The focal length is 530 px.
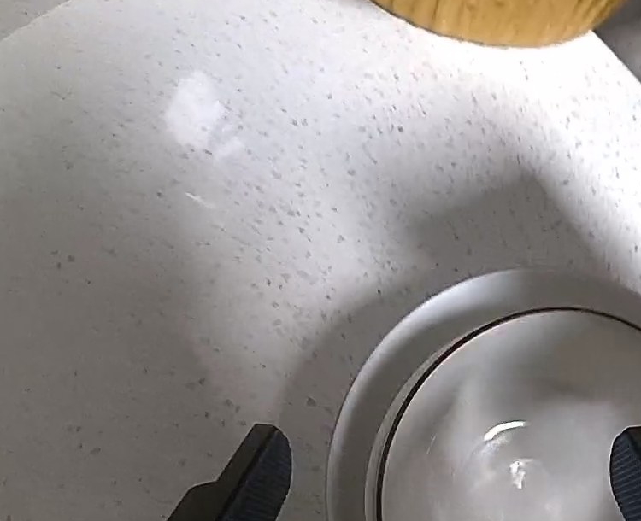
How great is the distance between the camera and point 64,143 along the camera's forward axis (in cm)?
22.0

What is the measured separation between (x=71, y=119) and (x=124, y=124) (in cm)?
2.9

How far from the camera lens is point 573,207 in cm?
21.4

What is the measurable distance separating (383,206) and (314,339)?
6.2cm

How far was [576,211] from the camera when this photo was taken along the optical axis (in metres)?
0.213

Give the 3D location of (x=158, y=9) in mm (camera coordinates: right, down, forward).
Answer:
(-93, -132, 252)

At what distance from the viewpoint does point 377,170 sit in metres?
0.220

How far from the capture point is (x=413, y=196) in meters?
0.213

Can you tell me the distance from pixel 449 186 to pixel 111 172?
146mm

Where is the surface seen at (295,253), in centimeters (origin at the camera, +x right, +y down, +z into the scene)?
(-1.0, -0.3, 20.3)

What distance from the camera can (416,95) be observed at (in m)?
0.236

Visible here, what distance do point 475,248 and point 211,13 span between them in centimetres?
18.1

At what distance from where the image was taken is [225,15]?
25.2 centimetres

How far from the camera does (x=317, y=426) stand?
177 mm

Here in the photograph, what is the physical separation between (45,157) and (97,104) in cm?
3.4

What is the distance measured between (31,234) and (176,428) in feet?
0.347

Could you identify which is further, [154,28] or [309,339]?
[154,28]

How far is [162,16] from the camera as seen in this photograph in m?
0.250

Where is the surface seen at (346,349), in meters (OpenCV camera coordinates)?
(0.009, 0.032, 0.187)
